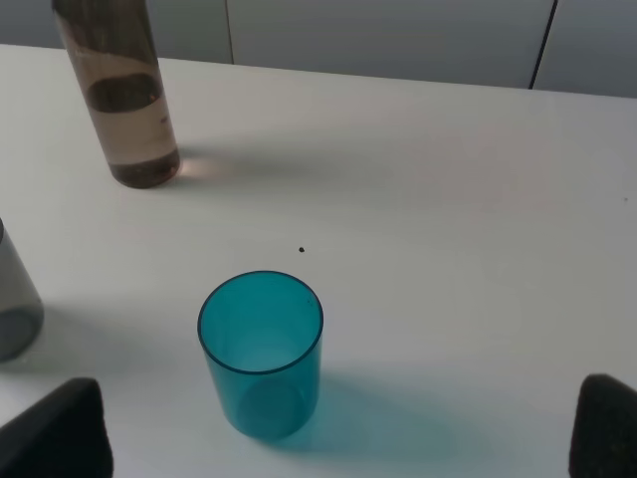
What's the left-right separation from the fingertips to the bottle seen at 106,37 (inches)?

5.7 in left.

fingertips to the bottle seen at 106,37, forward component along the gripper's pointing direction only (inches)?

14.6 in.

